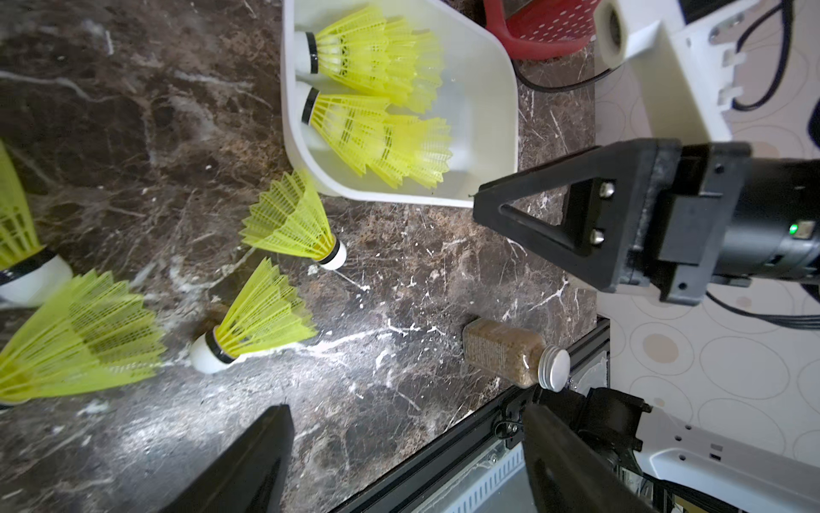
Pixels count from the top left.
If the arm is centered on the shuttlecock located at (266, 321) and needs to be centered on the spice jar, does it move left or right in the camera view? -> right
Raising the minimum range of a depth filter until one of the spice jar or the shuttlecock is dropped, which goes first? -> the shuttlecock
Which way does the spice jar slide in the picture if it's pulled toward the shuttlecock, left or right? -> left
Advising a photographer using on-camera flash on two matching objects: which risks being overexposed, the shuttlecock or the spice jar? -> the shuttlecock
